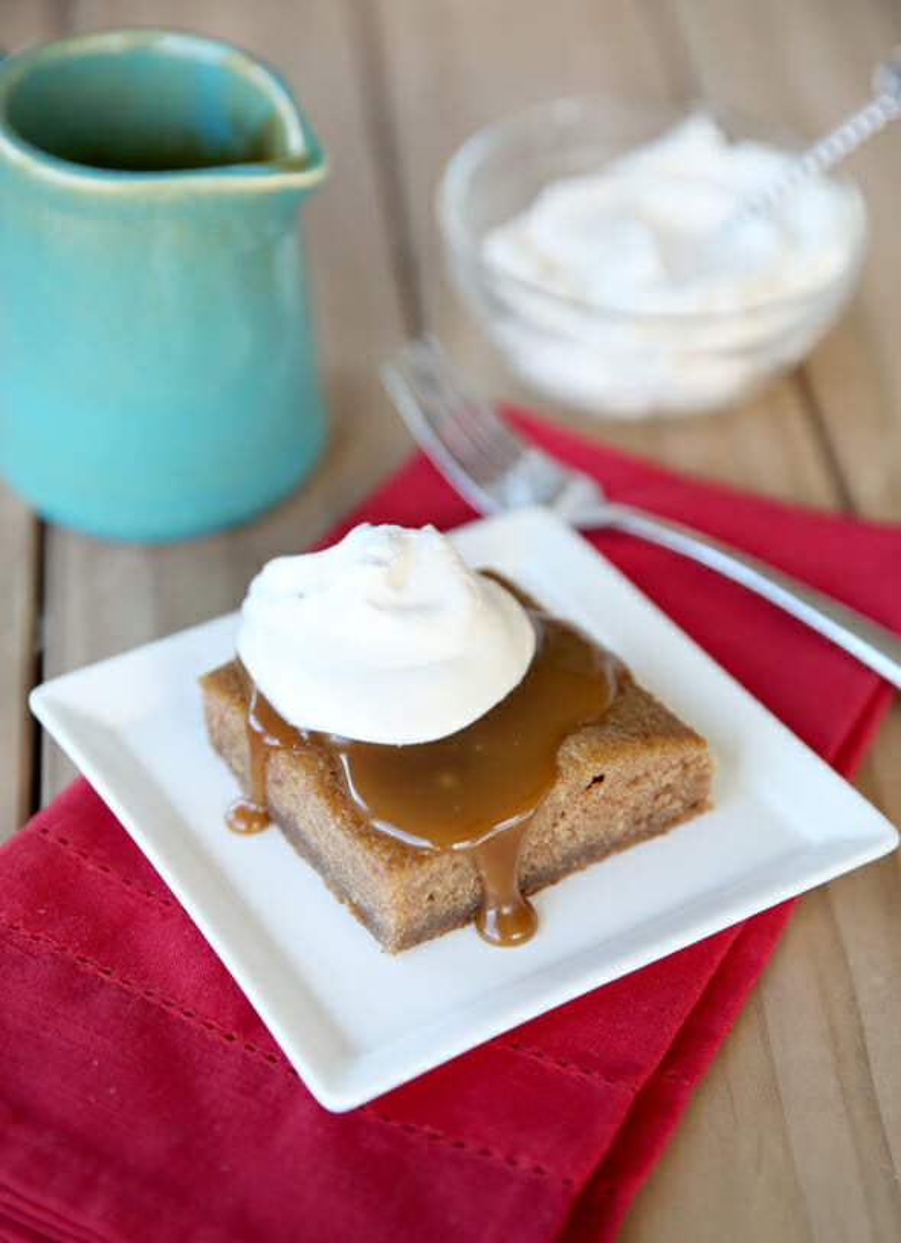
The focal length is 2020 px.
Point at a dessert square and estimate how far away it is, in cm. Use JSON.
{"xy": [448, 886], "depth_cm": 34.9}
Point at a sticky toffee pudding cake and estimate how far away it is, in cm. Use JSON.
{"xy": [466, 791], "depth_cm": 34.9}
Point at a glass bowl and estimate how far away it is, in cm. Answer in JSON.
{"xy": [597, 329], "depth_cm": 45.6}
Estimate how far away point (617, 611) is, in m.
0.410
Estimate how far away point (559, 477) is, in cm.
45.4
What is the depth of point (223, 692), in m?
0.373
